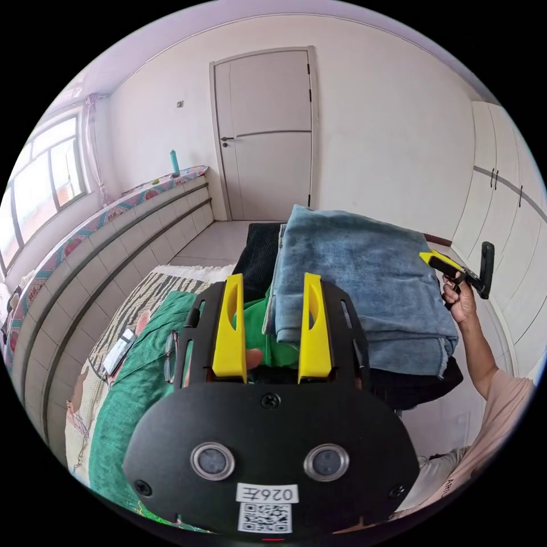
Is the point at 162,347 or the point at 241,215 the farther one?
the point at 241,215

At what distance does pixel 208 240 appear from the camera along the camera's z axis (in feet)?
5.650

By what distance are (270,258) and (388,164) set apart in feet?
6.165

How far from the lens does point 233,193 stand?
5.917ft

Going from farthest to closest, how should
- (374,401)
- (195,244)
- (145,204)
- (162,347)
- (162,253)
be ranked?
(195,244) > (162,253) > (145,204) > (162,347) > (374,401)

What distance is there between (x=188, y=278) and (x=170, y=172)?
2.031 meters

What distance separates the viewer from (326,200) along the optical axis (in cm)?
166.2

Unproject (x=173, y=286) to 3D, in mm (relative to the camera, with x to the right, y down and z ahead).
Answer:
(-424, 34, 592)

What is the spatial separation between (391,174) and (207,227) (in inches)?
91.07

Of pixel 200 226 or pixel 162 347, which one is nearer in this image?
pixel 162 347

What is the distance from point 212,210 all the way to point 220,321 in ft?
7.497

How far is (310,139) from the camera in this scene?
4.084 ft

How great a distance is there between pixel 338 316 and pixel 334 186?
6.153ft

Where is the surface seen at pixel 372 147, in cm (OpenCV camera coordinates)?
(98.9, -132.9, 112.5)

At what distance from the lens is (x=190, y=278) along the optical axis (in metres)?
0.618

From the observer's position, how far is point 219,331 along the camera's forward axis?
0.077m

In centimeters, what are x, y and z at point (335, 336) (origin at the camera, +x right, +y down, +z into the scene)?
(3.1, 2.9, 7.6)

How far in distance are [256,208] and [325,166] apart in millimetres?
966

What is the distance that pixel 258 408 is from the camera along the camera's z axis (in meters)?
0.044

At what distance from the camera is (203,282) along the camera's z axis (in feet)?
1.946

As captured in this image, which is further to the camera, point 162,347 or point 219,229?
point 219,229

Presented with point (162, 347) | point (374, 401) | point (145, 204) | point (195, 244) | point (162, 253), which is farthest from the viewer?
point (195, 244)

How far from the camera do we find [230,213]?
2010 mm
